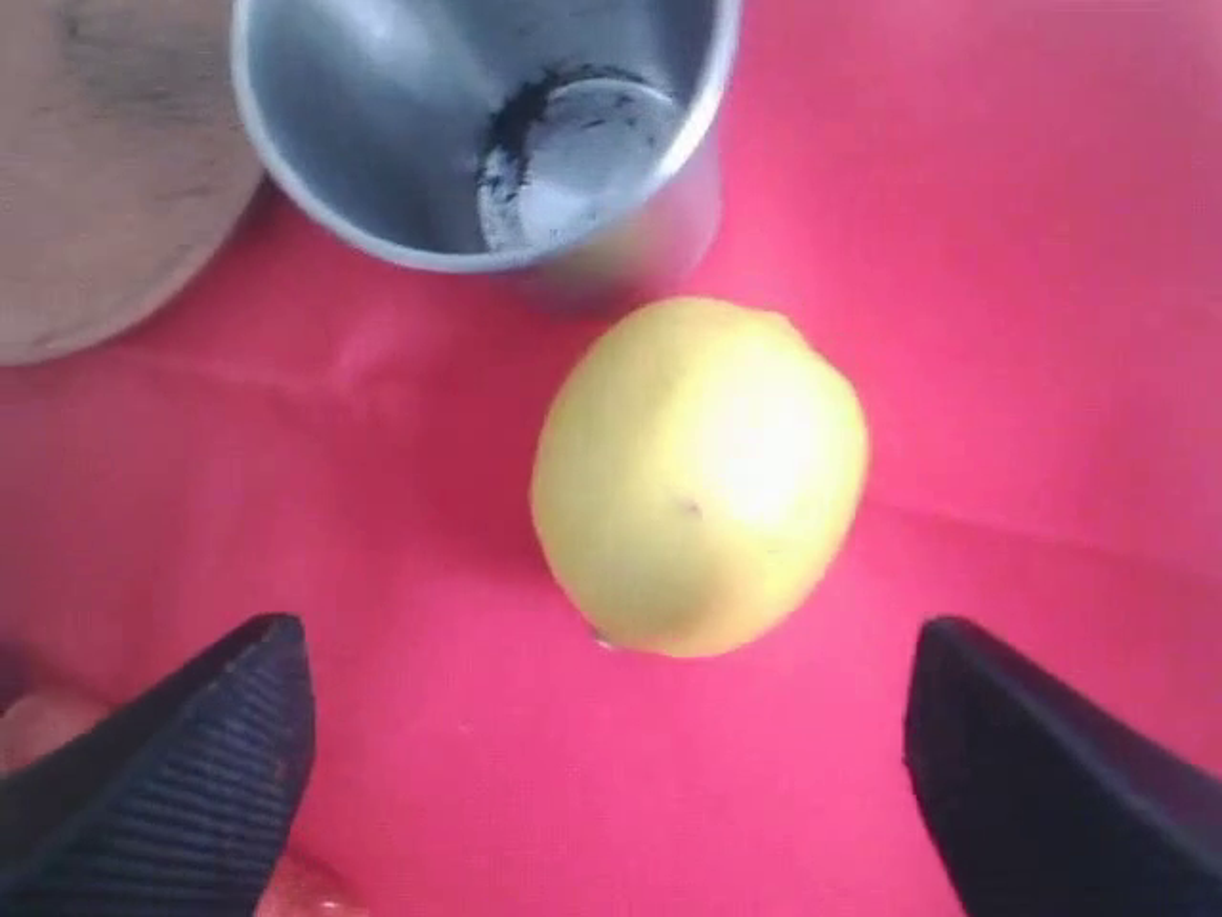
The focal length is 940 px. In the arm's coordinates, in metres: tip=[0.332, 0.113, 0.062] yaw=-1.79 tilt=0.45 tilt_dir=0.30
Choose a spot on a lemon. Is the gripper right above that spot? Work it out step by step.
Lemon: at (697, 469)
Where the gripper would land: (662, 632)
Error right in the picture ≈ 0.006 m
Error up in the picture ≈ 0.027 m
Picture right, in the arm's axes = (cos(yaw), sin(yaw)) = (cos(-1.79), sin(-1.79)) = (-0.217, -0.976)
Picture up, in the arm's axes = (-sin(yaw), cos(yaw)) = (0.976, -0.217)
Move = error right × picture right + error up × picture up = 0.006 × (-0.217, -0.976) + 0.027 × (0.976, -0.217) = (0.025, -0.012) m
Goal = tip + move = (0.332, 0.113) + (0.025, -0.012) = (0.357, 0.101) m
Length of the move = √(0.025² + (-0.012)²) = 0.028 m
Lined up (within 0.02 m)? 0.028 ≥ 0.02, so no
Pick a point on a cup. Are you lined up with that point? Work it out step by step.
Cup: at (499, 115)
Where the gripper would land: (662, 632)
Error right in the picture ≈ -0.048 m
Error up in the picture ≈ 0.106 m
Picture right, in the arm's axes = (cos(yaw), sin(yaw)) = (cos(-1.79), sin(-1.79)) = (-0.217, -0.976)
Picture up, in the arm's axes = (-sin(yaw), cos(yaw)) = (0.976, -0.217)
Move = error right × picture right + error up × picture up = -0.048 × (-0.217, -0.976) + 0.106 × (0.976, -0.217) = (0.114, 0.024) m
Goal = tip + move = (0.332, 0.113) + (0.114, 0.024) = (0.446, 0.137) m
Length of the move = √(0.114² + 0.024²) = 0.116 m
Lined up (within 0.02 m)? 0.116 ≥ 0.02, so no
